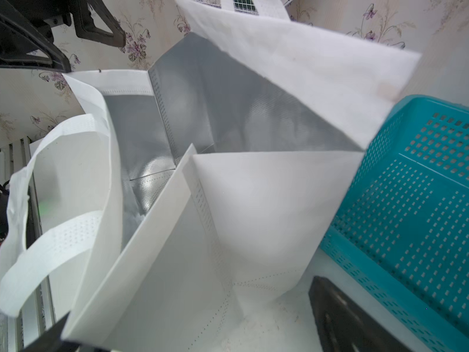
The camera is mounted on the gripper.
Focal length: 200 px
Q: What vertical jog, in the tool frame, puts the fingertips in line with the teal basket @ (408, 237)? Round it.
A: Down: 14 centimeters
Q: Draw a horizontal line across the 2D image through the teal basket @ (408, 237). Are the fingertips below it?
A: Yes
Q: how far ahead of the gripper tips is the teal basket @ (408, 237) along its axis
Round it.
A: 18 centimeters
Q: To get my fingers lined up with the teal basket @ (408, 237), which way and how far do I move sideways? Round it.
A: Right: 31 centimeters
